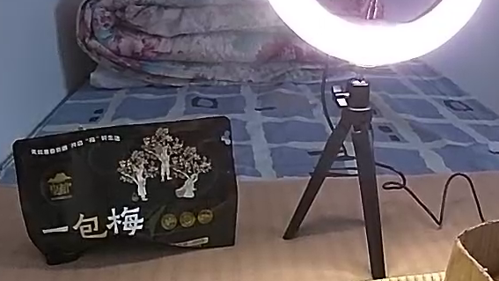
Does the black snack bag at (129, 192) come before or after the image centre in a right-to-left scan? after
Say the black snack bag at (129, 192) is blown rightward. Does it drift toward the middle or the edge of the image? the middle
